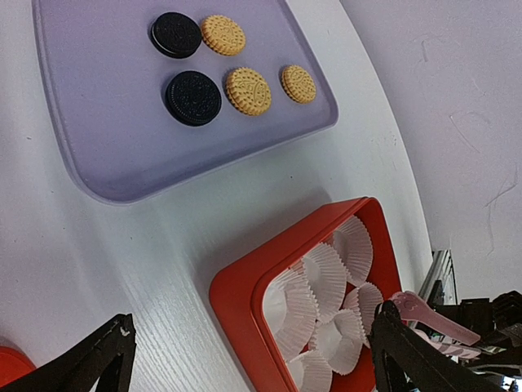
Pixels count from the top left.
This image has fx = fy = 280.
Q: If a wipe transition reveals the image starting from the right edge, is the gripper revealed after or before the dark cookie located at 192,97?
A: before
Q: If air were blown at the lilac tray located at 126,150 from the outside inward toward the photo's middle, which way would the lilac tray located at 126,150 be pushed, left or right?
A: right
